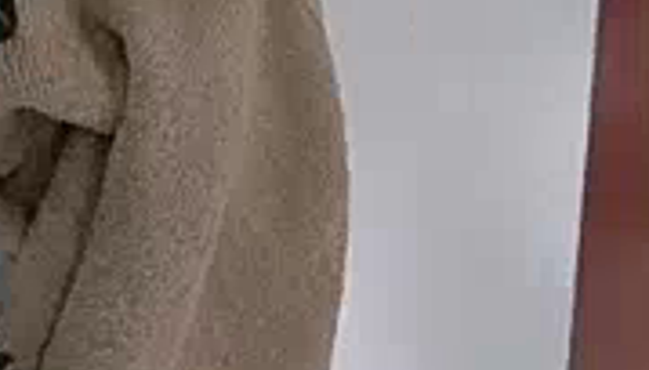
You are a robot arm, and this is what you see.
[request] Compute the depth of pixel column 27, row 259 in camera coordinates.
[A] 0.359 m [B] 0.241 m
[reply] [B] 0.241 m
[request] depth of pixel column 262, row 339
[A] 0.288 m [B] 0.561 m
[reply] [A] 0.288 m
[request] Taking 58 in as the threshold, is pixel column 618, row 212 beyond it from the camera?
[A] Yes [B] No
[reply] [A] Yes
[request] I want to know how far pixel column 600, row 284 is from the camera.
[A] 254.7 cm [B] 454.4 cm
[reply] [A] 254.7 cm
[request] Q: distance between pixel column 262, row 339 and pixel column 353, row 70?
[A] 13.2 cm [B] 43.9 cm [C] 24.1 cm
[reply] [A] 13.2 cm
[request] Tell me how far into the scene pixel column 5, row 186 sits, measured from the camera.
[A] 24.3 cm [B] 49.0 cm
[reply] [A] 24.3 cm
